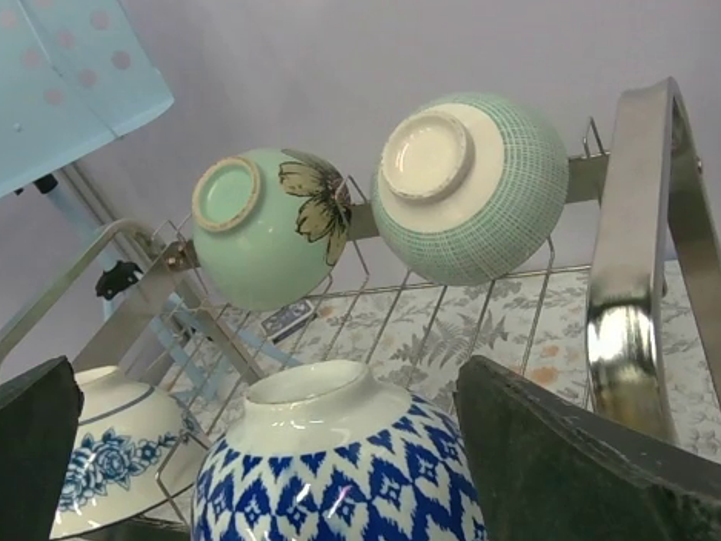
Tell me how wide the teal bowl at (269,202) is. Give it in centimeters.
Approx. 9.9 centimeters

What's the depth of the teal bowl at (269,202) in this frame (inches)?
Approx. 16.4 inches

